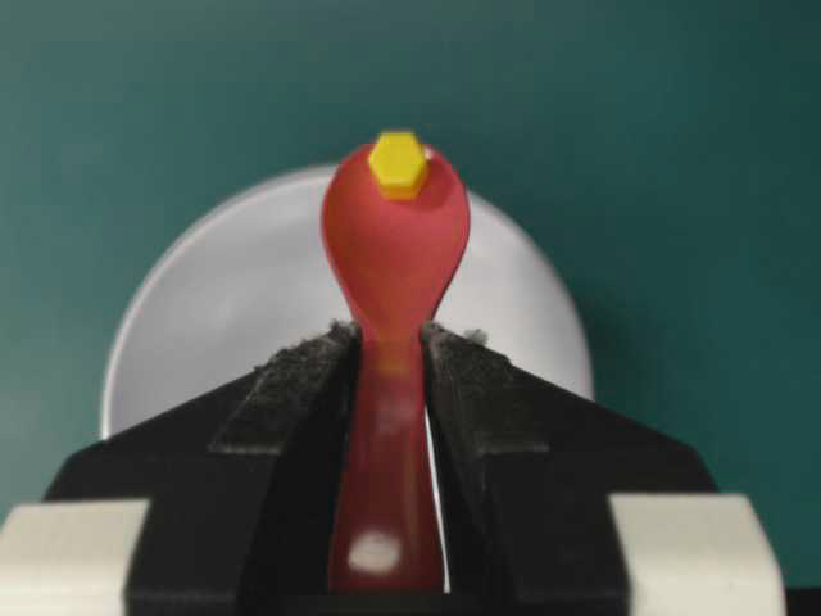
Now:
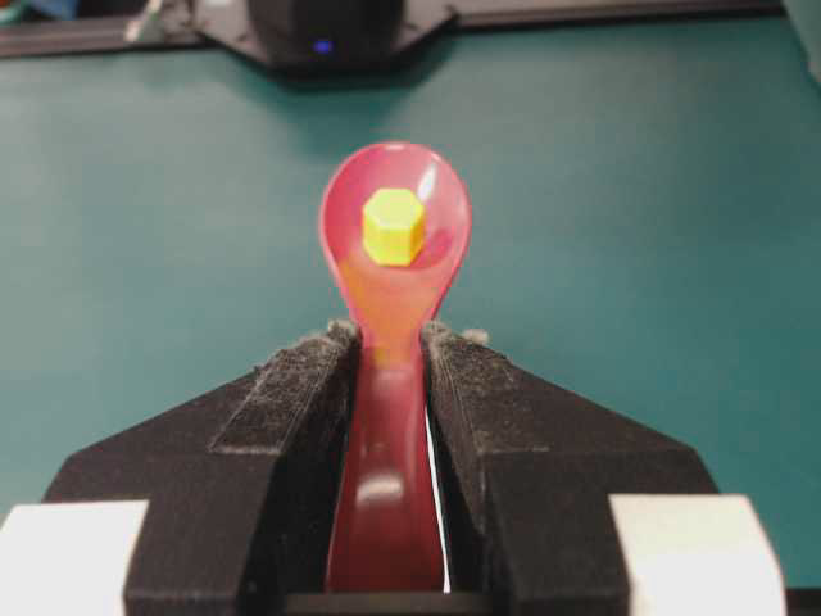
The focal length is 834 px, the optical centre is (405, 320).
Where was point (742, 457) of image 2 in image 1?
[792, 297]
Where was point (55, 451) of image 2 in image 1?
out of view
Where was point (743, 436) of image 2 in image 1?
[796, 270]
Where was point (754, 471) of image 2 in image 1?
[807, 315]
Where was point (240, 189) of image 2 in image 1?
out of view
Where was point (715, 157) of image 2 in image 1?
out of view
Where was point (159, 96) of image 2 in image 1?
out of view
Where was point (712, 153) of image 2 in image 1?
out of view
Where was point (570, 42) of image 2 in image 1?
out of view
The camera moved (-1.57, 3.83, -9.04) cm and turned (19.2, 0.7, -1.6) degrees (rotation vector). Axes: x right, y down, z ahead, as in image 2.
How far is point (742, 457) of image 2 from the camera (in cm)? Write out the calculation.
In image 1: (792, 297)
Lens distortion: small
With the camera's turn undone = (792, 297) rotated by (-19.2, -0.7, 1.6) degrees = (795, 596)
Disparity in y = 596 - 457 = 139 px
Pixels from centre = 596 - 320 = 276 px
Depth = (focal length × move down - pixels from centre × move ahead) / disparity = (834 × 3.83 - 276 × (-9.04)) / 139 = (3194.22 - (-2495.04)) / 139 = 5689.26 / 139 = 40.9 cm
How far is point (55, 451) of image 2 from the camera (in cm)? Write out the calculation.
In image 1: out of view, so can't triangulate
Depth by eye ≈ 41.6 cm
